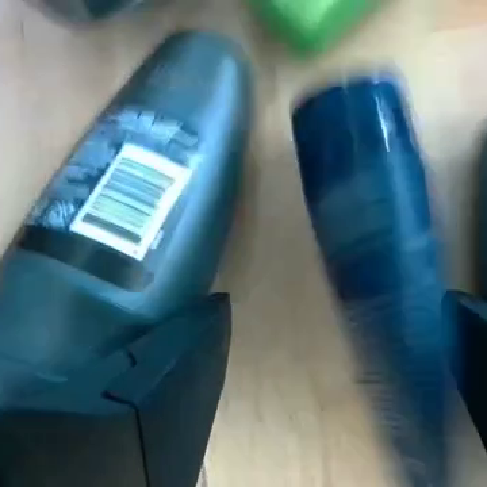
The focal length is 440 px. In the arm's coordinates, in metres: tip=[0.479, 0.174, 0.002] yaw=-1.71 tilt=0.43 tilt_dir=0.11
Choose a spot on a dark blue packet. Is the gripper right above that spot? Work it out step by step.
Dark blue packet: pixel (367, 232)
Spot straight below the gripper: (346, 315)
Offset right in the image ≈ 0.004 m
Offset up in the image ≈ 0.020 m
Image right, in the arm's axes = (cos(yaw), sin(yaw)) = (cos(-1.71), sin(-1.71)) = (-0.139, -0.990)
Image up, in the arm's axes = (-sin(yaw), cos(yaw)) = (0.990, -0.139)
Move = offset right × image right + offset up × image up = 0.004 × (-0.139, -0.990) + 0.020 × (0.990, -0.139) = (0.019, -0.007) m
Target = tip + move = (0.479, 0.174) + (0.019, -0.007) = (0.498, 0.167) m
Length of the move = √(0.019² + (-0.007)²) = 0.02025 m
Lined up (within 0.02 m)? 0.02025 ≥ 0.02, so no
